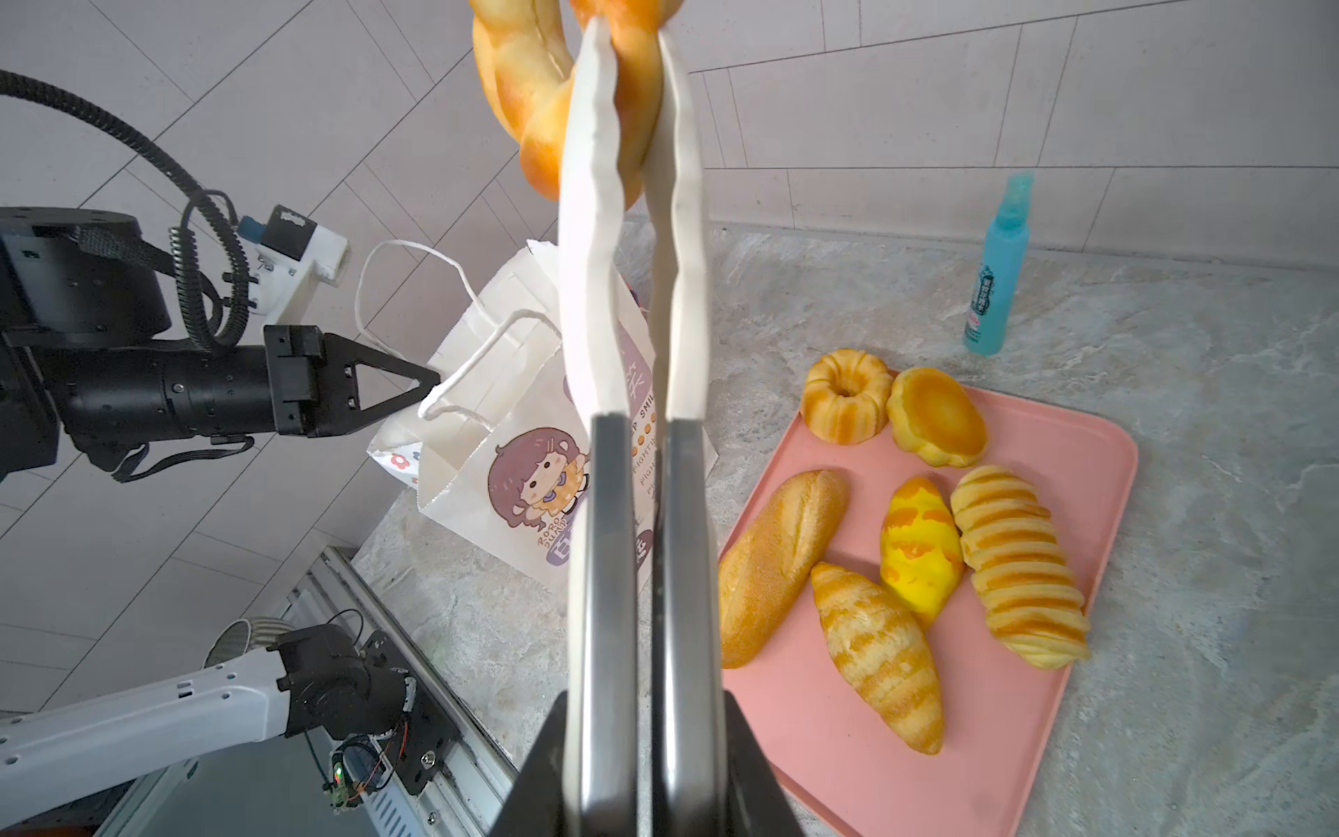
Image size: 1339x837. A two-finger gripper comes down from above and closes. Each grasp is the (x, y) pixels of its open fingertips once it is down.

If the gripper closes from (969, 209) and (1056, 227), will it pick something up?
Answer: Yes

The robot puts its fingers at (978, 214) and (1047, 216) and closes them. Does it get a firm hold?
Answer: Yes

